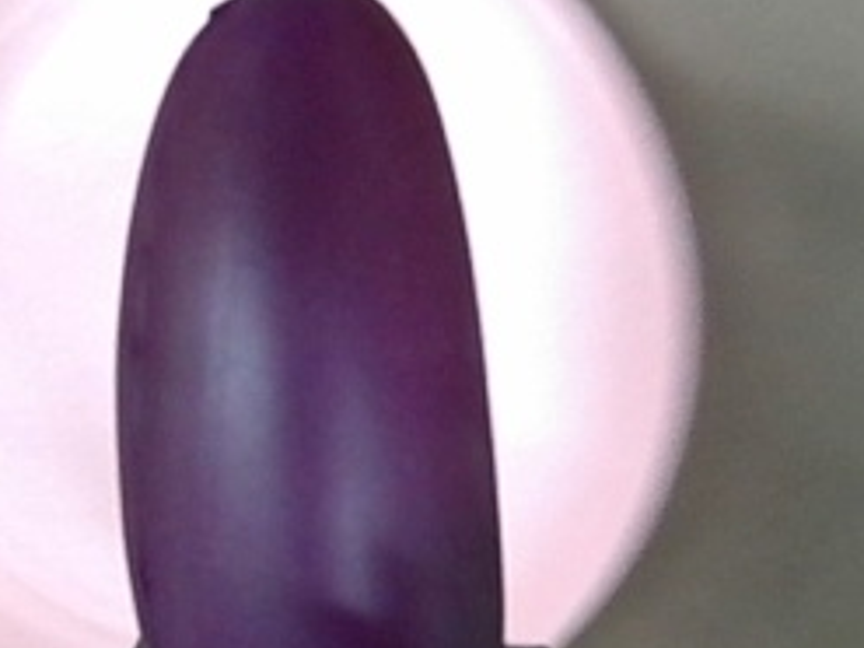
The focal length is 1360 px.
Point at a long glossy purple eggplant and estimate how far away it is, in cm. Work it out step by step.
Pixel: (302, 366)
Edges: (128, 543), (495, 518)
Span in the image = √((495 − 128)² + (543 − 518)²) = 368 px
True span ≈ 3.6 cm
Distance = focal length × true span / span in the image = 1360 × 3.6 / 368 = 13.3 cm
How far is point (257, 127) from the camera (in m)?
0.128
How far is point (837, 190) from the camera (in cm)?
27.3
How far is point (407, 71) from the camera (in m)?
0.138
